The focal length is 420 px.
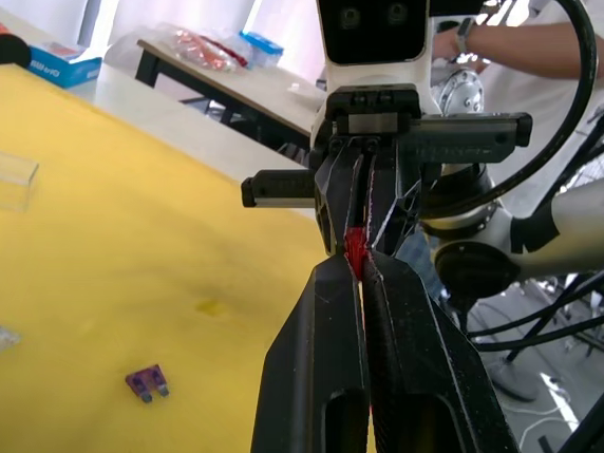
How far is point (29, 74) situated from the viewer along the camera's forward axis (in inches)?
20.47

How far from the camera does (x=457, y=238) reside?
33.8cm

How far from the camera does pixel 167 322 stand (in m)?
0.269

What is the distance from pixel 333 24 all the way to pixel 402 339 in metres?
0.130

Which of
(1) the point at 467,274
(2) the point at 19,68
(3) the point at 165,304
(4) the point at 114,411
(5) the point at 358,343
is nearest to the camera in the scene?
(5) the point at 358,343

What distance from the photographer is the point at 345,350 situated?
0.061 metres

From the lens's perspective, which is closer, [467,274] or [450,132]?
[450,132]

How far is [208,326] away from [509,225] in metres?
0.250

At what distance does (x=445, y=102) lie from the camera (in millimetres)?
254

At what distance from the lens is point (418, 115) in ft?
0.514

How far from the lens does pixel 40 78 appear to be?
52.1cm

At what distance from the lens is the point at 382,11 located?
0.487 ft

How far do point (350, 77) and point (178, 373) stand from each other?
0.609ft

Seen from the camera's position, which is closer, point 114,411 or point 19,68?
point 114,411

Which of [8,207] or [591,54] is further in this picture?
[8,207]

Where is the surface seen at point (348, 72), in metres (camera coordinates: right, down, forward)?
(0.019, -0.062, 0.167)

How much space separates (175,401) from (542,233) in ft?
0.939

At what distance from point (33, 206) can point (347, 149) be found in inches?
10.46

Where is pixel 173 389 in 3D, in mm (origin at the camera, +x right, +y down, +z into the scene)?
(-71, 90, 229)

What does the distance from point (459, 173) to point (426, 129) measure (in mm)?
164

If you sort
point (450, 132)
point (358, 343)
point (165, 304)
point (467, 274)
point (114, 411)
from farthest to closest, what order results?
point (467, 274) > point (165, 304) > point (114, 411) > point (450, 132) > point (358, 343)

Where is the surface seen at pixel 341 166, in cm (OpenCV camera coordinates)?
(1.3, -2.0, 13.9)

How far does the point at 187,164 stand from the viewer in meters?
0.503
